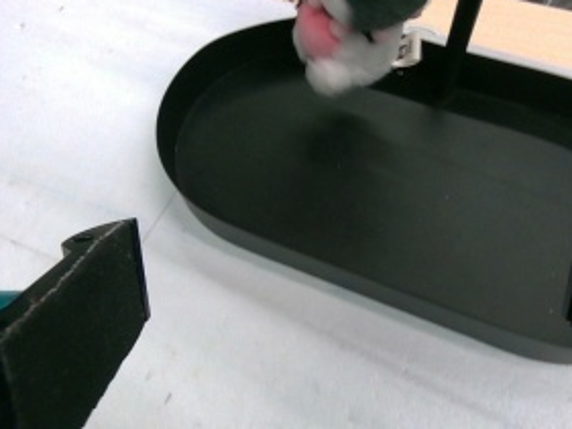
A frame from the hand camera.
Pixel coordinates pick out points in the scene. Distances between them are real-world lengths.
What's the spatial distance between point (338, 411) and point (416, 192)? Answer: 12.5 cm
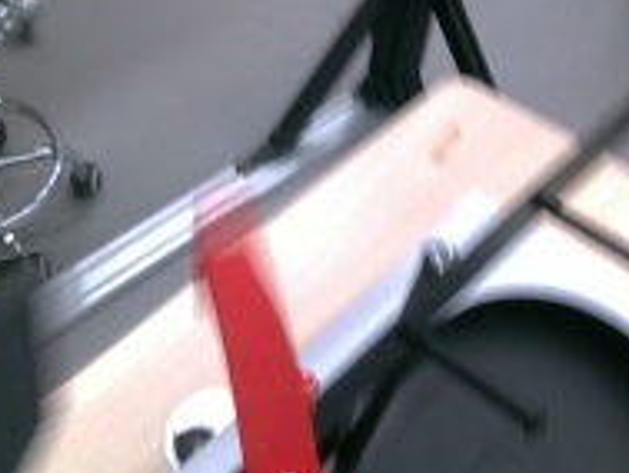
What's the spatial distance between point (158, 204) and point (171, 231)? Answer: 6.9 cm
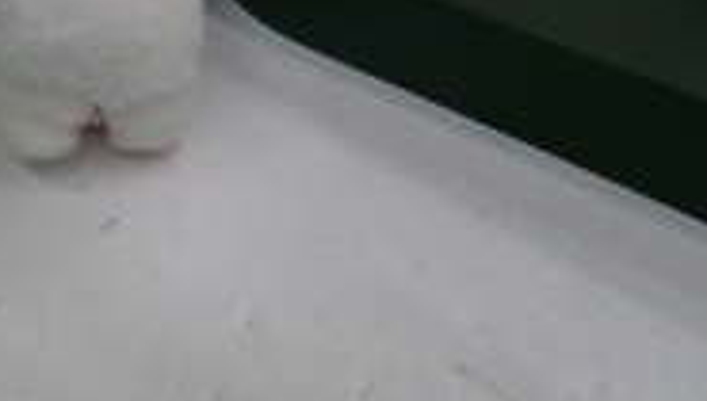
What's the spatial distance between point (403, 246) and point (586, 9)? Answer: 11.0 cm
